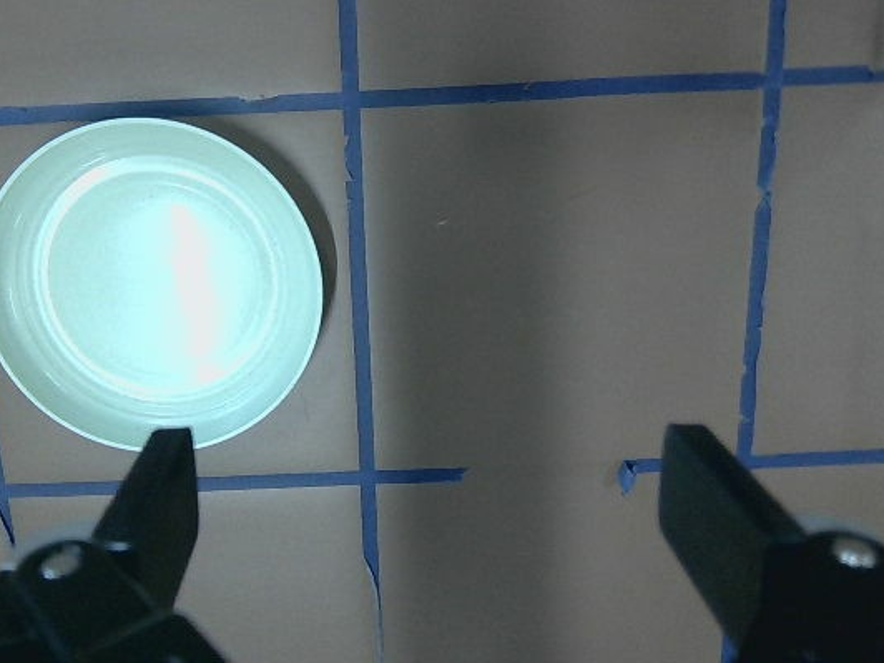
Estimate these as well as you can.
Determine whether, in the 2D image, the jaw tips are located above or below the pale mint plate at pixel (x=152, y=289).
below
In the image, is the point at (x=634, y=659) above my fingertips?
no
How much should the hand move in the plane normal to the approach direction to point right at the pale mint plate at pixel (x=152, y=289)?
left 0.148 m; down 0.041 m
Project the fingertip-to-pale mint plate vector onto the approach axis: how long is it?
approx. 0.296 m
